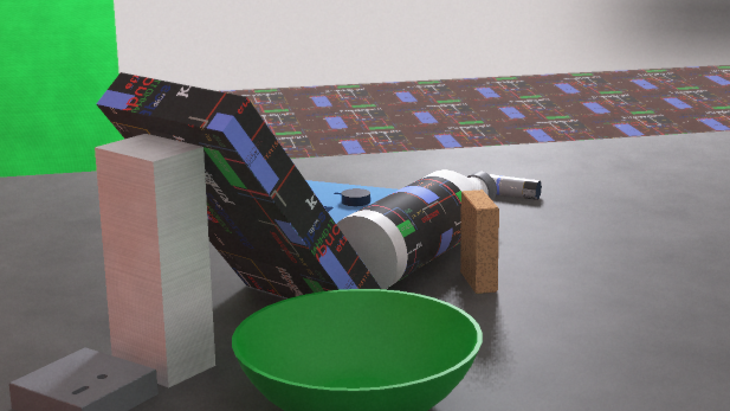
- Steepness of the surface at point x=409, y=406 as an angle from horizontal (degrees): 56 deg
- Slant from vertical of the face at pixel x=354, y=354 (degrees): 50 deg
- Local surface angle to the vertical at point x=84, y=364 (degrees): 90 deg
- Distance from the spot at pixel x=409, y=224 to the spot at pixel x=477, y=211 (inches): 2.2 inches
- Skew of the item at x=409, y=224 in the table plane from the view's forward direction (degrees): 32 deg
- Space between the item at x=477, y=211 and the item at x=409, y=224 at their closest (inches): 0.5 inches
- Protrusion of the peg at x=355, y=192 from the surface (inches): 0.3 inches
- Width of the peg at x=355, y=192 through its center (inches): 1.0 inches
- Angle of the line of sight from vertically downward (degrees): 72 deg
